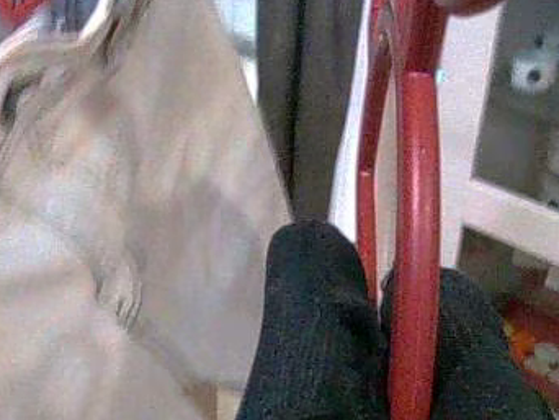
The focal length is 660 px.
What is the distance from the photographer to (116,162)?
0.339 meters

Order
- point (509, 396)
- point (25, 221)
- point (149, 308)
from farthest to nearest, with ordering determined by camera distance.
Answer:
point (149, 308) → point (25, 221) → point (509, 396)

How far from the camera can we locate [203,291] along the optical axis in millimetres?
418

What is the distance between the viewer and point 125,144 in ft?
1.134

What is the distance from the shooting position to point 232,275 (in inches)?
17.31

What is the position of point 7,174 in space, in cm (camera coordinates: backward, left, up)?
(-26.9, 10.7, 1.4)

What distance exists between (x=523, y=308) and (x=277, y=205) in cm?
67.9

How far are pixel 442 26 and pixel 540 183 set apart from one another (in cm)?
77.1

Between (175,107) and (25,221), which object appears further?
(175,107)

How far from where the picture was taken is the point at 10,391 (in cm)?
25.0

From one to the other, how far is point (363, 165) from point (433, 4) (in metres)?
0.081

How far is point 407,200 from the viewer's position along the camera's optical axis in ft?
0.226

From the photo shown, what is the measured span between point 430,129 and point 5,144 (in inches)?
9.07

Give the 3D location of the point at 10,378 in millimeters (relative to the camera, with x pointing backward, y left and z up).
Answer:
(-251, 101, -64)

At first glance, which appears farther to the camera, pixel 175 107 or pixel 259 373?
pixel 175 107

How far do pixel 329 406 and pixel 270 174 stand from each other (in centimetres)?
42.3

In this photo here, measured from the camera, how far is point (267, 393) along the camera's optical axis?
63 millimetres

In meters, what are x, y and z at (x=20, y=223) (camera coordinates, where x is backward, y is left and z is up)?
(-0.268, 0.103, -0.006)

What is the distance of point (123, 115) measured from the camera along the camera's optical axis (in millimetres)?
345

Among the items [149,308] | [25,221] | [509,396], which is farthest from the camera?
[149,308]

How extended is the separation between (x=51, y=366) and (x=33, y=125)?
0.101m

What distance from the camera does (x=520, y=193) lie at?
0.800 m
